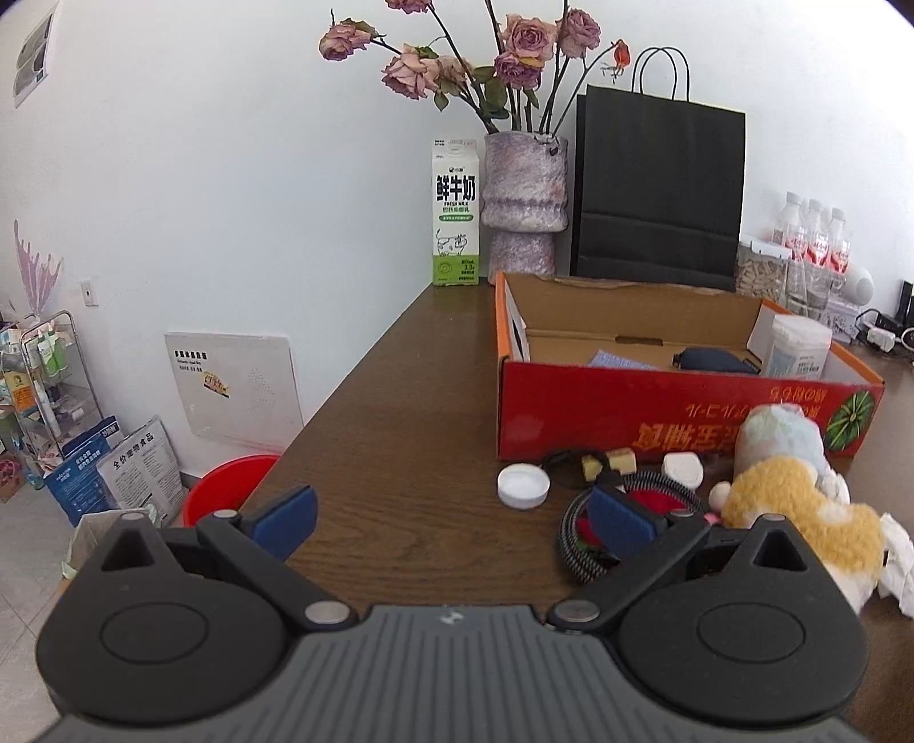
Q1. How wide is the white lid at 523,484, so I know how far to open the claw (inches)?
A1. 1.2 inches

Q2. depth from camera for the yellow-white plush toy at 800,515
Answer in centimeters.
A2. 14.1 centimeters

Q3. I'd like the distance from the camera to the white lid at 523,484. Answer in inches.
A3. 9.3 inches

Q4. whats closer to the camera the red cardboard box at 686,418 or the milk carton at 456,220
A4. the red cardboard box

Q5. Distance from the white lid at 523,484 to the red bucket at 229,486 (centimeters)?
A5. 94.1 centimeters

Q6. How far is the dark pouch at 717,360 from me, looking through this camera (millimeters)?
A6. 334 millimeters

